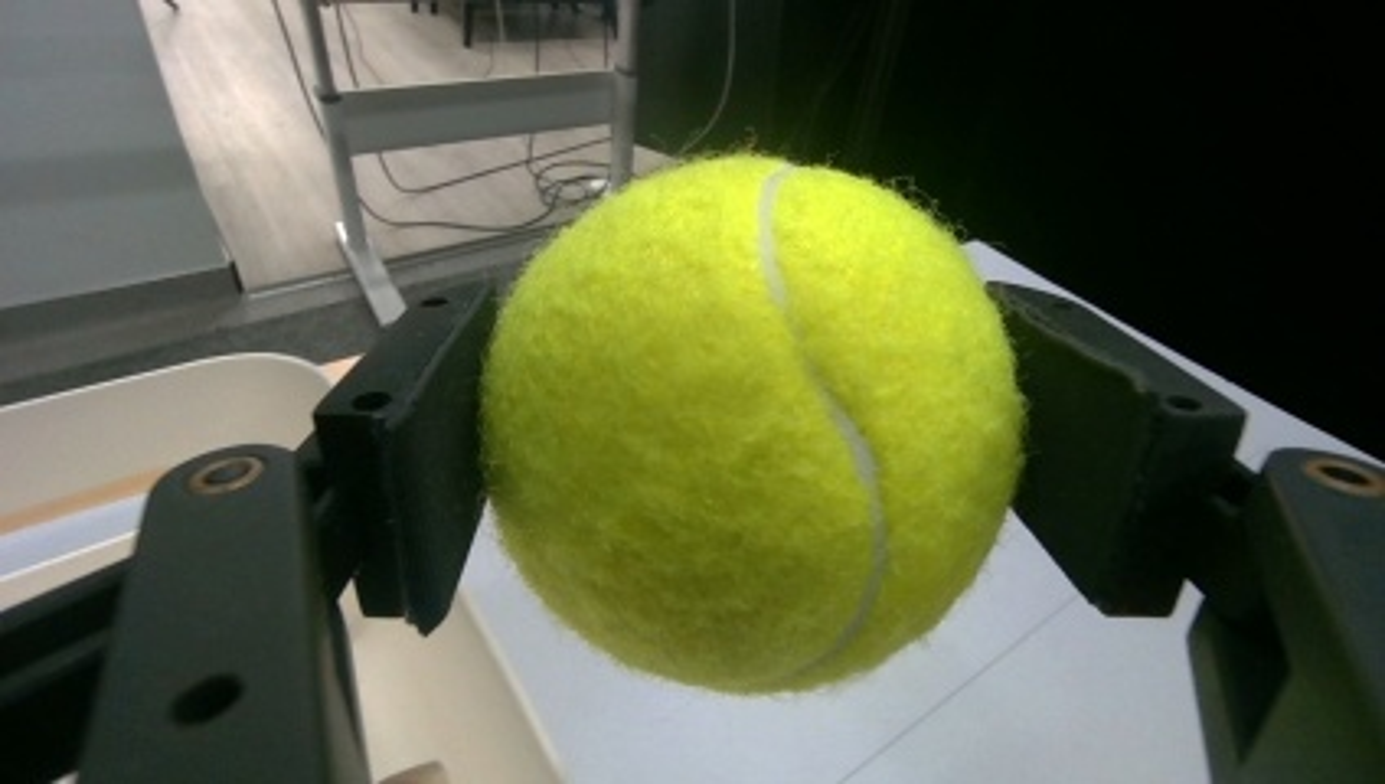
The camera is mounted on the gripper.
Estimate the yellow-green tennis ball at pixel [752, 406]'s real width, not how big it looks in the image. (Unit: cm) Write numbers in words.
seven centimetres

